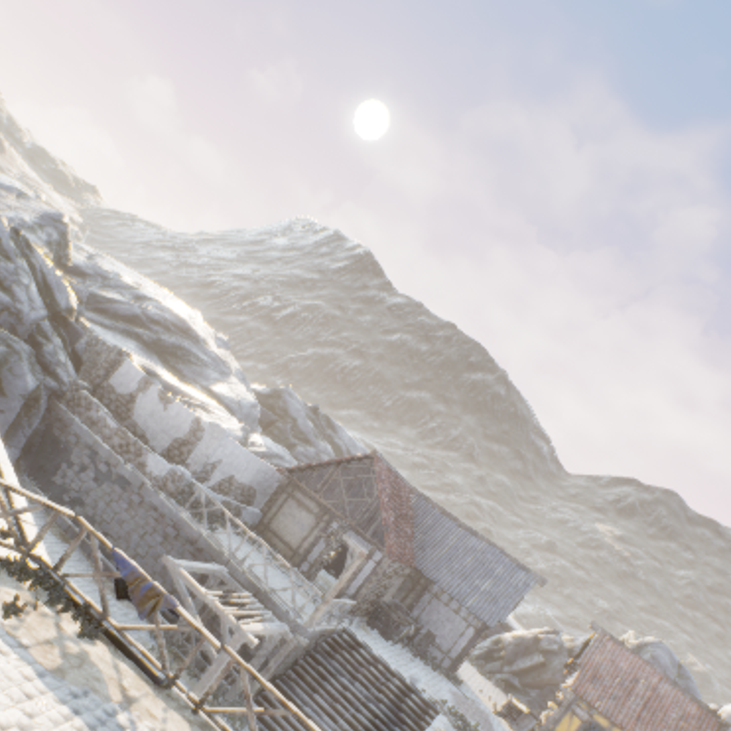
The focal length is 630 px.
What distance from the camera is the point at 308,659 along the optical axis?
66.4 feet

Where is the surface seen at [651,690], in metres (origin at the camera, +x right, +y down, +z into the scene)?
(12.08, 14.04, 26.74)

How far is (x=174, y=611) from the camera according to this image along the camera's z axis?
9.85 metres

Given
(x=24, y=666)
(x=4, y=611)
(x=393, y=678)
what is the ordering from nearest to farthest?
1. (x=24, y=666)
2. (x=4, y=611)
3. (x=393, y=678)

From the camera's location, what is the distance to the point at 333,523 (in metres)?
25.7

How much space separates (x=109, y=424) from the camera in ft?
76.5

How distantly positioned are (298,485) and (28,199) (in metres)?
20.9

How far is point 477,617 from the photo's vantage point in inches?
1068

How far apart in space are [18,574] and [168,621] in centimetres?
1132

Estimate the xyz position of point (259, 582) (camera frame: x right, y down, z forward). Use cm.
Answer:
(-349, 714, 1945)

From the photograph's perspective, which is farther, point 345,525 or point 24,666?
point 345,525

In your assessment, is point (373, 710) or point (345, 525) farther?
point (345, 525)

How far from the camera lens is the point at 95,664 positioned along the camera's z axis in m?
8.63

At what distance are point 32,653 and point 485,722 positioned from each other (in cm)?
2106

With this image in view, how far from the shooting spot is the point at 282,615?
18.7 metres

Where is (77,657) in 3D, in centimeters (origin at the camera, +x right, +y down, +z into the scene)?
(-434, 441, 851)

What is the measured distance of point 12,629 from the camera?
8.01m

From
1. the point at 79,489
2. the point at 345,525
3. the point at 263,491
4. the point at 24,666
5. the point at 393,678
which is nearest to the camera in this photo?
the point at 24,666

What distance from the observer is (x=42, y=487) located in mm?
22388

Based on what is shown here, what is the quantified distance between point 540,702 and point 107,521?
26.1 meters

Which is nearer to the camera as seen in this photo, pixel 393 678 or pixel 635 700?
pixel 393 678

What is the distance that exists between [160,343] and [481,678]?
85.0 feet

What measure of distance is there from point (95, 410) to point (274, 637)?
11.8 metres
